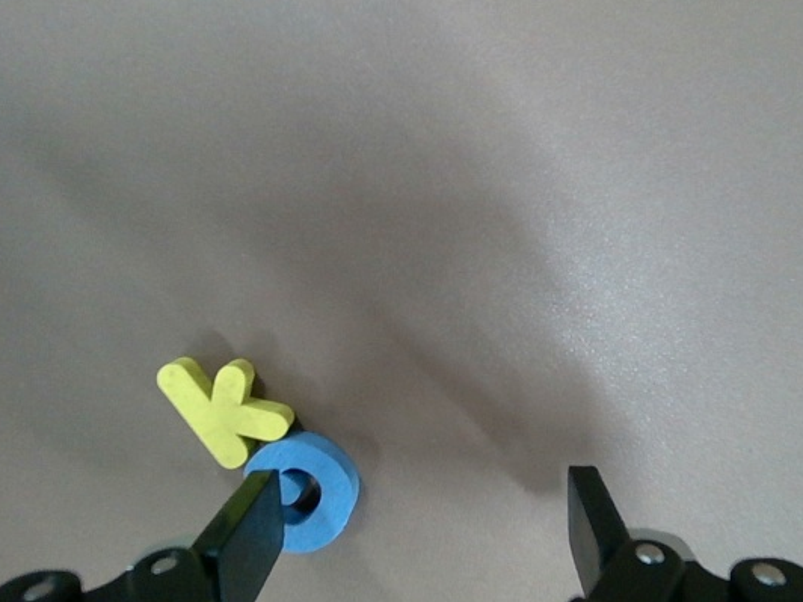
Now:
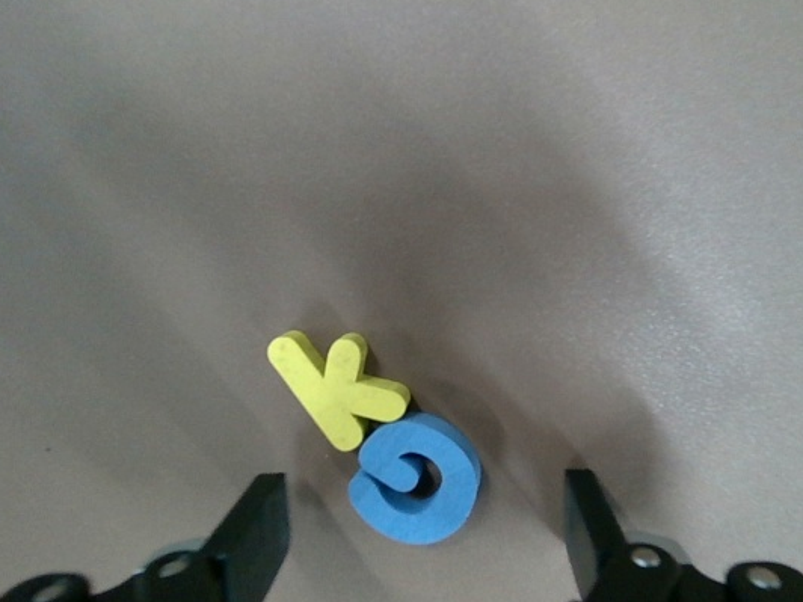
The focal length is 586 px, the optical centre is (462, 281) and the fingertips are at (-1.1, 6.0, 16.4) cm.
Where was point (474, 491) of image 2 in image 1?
[352, 501]
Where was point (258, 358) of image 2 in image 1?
[149, 383]
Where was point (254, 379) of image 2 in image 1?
[145, 402]
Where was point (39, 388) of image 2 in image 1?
out of view
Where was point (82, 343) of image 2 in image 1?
out of view
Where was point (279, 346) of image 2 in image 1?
[168, 372]
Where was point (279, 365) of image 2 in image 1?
[168, 390]
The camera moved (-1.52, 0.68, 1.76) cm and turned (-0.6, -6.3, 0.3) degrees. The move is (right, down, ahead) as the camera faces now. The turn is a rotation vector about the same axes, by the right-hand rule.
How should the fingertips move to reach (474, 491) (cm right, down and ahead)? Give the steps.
Match in image 1: (352, 501)
Lens distortion: small
With the camera's turn undone = (352, 501) rotated by (0.6, 6.3, -0.3) degrees = (419, 491)
Parallax in x = 419 - 474 = -55 px
Pixels from centre = 419 - 462 = -43 px
Depth = (focal length * move right - pixels from centre * move ahead) / parallax = (586 * (-1.52) - (-43) * 1.76) / (-55) = (-890.72 - (-75.68)) / (-55) = -815.04 / (-55) = 14.8 cm
Right of the camera = (x - centre x) * depth / focal length = (474 - 462) * 14.8 / 586 = 0.3 cm
Down from the camera = (y - centre y) * depth / focal length = (491 - 281) * 14.8 / 586 = 5.3 cm
Offset = (right, down, depth) - fingertips = (0.3, 5.3, 14.8) - (-1.1, 6.0, 16.4) = (1.4, -0.7, -1.6) cm
Is that point where the fingertips would close? yes
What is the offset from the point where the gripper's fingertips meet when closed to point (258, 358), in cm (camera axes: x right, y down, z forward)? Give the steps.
Match in image 1: (149, 383)
Lens distortion: small
With the camera's turn undone = (149, 383) rotated by (0.6, 6.3, -0.3) degrees = (228, 373)
Parallax in x = 228 - 258 = -30 px
Pixels from centre = 228 - 462 = -234 px
Depth = (focal length * move right - pixels from centre * move ahead) / parallax = (586 * (-1.52) - (-234) * 1.76) / (-30) = (-890.72 - (-411.84)) / (-30) = -478.88 / (-30) = 16.0 cm
Right of the camera = (x - centre x) * depth / focal length = (258 - 462) * 16.0 / 586 = -5.6 cm
Down from the camera = (y - centre y) * depth / focal length = (358 - 281) * 16.0 / 586 = 2.1 cm
Offset = (right, down, depth) - fingertips = (-5.6, 2.1, 16.0) - (-1.1, 6.0, 16.4) = (-4.5, -3.9, -0.4) cm
Is that point where the fingertips would close? no
